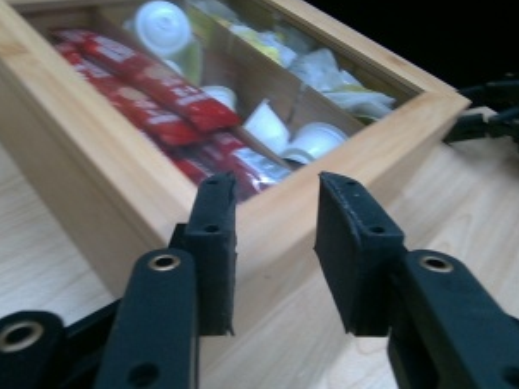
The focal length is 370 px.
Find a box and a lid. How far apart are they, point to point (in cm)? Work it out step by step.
Box: pixel (117, 195), depth ≈ 13.3 cm
Lid: pixel (160, 23), depth ≈ 25.3 cm
Offset across the image ≈ 11.4 cm
Depth offset = 25.3 − 13.3 = 12.0 cm
Distance = √(offset across the image² + depth offset²) = √(11.4² + 12.0²) = 16.6 cm
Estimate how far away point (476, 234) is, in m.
0.293
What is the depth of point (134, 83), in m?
0.200
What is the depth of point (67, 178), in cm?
16.8
